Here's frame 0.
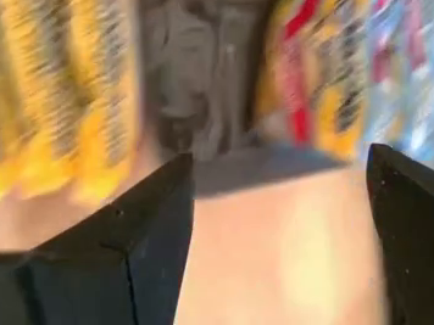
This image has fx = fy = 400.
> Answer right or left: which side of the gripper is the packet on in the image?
left
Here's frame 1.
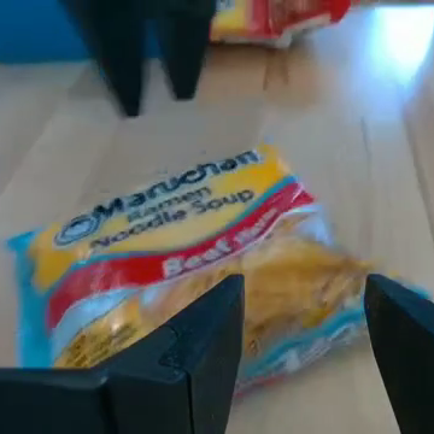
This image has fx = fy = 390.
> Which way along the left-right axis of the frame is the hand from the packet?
right
